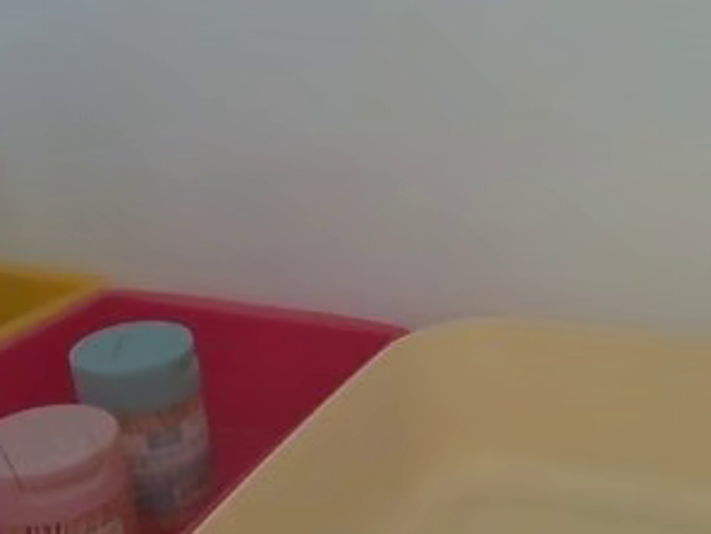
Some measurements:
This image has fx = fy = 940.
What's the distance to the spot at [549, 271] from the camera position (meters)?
Roughly 0.436 meters.
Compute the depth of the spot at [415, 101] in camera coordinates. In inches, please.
17.4 inches or so.
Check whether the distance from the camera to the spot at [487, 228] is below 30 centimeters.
nope
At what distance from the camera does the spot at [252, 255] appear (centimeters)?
Maybe 51.4 centimeters.
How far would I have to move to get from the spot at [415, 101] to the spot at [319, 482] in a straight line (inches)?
roughly 7.3 inches
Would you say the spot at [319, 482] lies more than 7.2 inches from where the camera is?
yep
